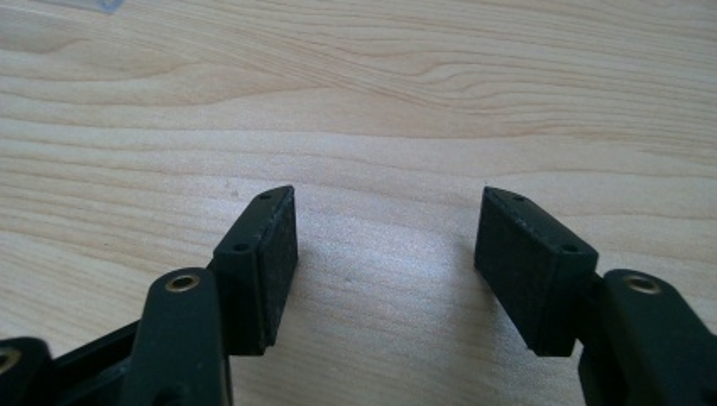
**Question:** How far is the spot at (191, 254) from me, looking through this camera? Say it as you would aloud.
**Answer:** Four inches.

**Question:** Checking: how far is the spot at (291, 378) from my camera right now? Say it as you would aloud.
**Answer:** Four inches.

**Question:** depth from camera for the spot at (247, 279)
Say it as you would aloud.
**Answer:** Three inches.

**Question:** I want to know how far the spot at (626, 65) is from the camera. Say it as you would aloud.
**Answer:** Six inches.

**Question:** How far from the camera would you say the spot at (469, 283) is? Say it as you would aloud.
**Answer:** Four inches.

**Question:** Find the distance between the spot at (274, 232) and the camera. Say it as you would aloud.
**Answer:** Three inches.

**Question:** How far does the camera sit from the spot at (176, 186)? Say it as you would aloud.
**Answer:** Five inches.

